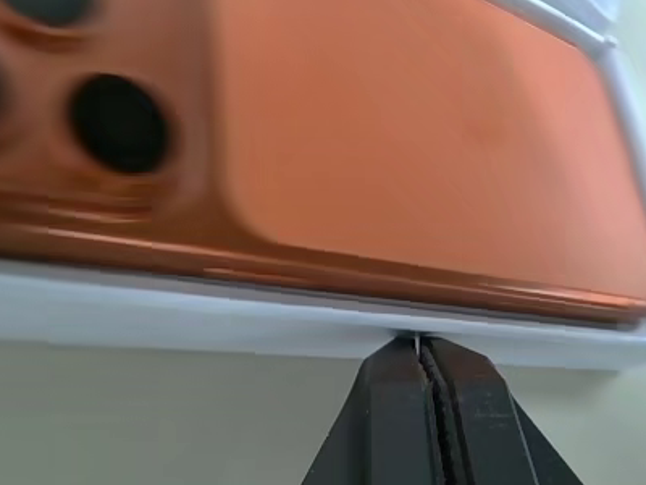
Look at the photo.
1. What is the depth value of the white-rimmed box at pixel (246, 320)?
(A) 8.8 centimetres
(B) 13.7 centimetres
A
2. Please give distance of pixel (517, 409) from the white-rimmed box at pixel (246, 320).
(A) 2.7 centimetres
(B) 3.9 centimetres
B
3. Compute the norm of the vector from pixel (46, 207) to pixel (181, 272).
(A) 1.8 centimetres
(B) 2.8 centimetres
A
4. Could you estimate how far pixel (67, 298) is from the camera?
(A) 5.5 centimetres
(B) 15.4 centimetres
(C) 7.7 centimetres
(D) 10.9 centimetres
C
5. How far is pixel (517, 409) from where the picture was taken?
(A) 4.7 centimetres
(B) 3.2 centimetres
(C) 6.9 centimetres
C
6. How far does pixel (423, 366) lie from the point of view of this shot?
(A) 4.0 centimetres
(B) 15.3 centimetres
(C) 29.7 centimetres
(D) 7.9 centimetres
D
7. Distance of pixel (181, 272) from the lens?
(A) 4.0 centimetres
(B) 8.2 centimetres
B
